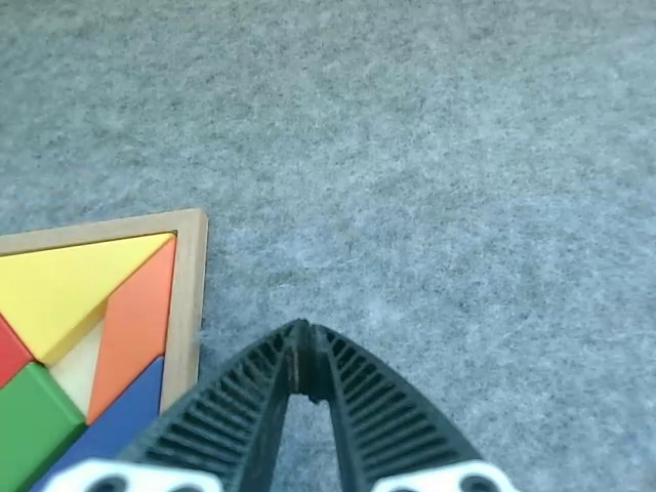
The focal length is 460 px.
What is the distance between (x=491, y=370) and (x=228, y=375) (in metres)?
0.10

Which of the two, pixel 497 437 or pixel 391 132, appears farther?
pixel 391 132

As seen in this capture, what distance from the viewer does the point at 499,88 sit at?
217 millimetres

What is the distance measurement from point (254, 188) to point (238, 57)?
0.09 meters

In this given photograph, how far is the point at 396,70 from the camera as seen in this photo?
0.763ft

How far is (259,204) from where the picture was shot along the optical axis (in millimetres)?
206

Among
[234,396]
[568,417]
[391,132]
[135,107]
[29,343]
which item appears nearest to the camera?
[234,396]

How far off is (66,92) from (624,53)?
0.29 m

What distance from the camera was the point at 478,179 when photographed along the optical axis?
19.6 cm

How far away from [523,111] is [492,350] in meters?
0.11

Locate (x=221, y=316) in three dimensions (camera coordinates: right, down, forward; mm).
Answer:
(-47, 28, 183)

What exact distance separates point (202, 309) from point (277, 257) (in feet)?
0.12

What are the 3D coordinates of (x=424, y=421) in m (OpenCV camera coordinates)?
(0.016, 0.033, 0.088)

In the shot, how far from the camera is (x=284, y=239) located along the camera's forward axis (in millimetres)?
195

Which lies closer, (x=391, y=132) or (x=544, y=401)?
(x=544, y=401)

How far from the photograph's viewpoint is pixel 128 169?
0.745ft

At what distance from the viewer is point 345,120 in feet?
0.73

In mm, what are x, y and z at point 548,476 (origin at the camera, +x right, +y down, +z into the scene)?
(64, 71, 143)

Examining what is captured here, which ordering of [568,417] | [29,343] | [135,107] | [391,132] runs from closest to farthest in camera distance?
[568,417], [29,343], [391,132], [135,107]

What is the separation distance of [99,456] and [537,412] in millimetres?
147

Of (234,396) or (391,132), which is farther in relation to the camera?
(391,132)

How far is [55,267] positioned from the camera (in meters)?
0.19

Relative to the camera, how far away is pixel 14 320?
0.18m
